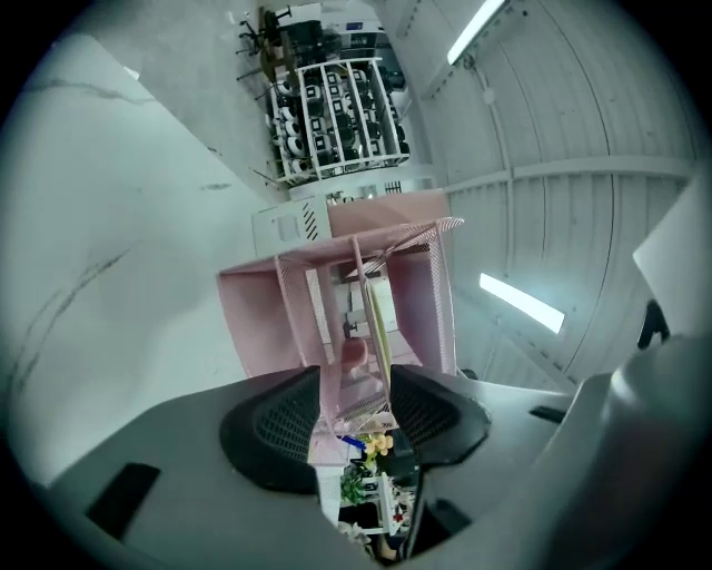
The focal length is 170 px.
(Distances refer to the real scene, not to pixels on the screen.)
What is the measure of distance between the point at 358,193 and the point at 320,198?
4507 mm

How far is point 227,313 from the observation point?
0.16 metres

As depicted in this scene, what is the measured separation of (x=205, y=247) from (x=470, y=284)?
3.43 metres

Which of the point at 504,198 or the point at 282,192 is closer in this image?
the point at 504,198

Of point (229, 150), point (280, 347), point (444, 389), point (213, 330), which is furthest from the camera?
point (229, 150)

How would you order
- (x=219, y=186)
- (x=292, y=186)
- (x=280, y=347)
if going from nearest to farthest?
(x=219, y=186) < (x=280, y=347) < (x=292, y=186)

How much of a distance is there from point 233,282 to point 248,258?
0.06 meters

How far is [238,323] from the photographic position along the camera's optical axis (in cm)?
17.4

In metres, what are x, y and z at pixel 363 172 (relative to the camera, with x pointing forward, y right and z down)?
(2.548, 0.098, -1.881)

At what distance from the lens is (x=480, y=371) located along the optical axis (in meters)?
2.58

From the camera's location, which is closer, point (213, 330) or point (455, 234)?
point (213, 330)

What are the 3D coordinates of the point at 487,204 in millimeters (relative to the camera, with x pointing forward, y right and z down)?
(1904, 1849, -1115)

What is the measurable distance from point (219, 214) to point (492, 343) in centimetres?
331.2

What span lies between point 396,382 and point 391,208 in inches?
9.21

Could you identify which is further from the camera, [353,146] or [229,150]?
[353,146]

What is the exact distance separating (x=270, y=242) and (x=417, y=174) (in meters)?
3.25

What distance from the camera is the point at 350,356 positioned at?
0.39m

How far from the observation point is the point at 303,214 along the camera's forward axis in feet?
0.77

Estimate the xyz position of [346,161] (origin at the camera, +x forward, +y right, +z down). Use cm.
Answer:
(217.0, -16.1, -178.8)

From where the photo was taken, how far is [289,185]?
8.178 ft

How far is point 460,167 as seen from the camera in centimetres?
219.5

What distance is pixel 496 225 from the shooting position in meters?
1.85

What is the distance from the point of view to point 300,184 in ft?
8.47
